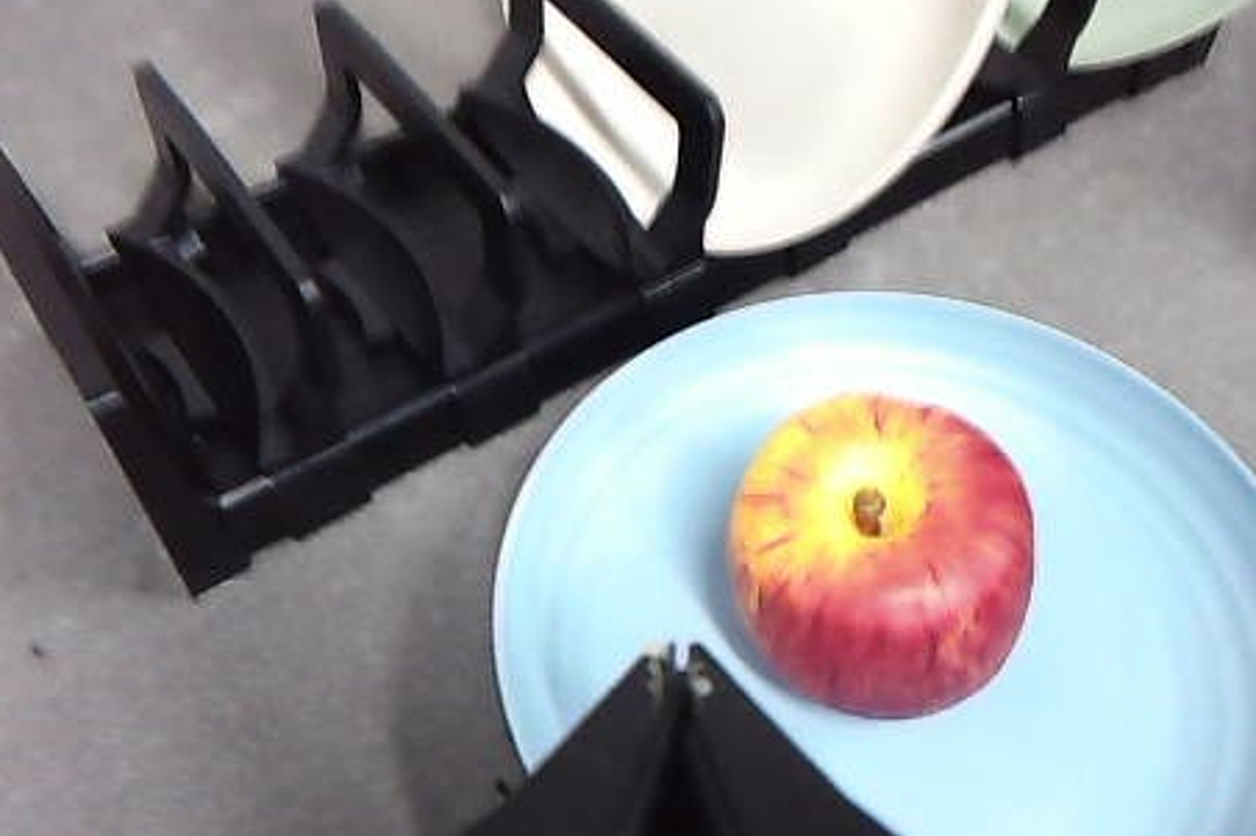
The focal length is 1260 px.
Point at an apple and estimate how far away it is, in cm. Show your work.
Pixel: (882, 520)
Edges: (880, 395), (880, 715)
Size in pixels = 715 − 395 = 320 px
Physical size ≈ 7.4 cm
Depth = focal length × physical size / size in pixels = 1260 × 7.4 / 320 = 29.1 cm
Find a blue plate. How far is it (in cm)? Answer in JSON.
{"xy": [1140, 776], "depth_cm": 29.8}
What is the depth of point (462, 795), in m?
0.301
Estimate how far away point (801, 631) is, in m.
0.282
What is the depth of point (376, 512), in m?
0.350
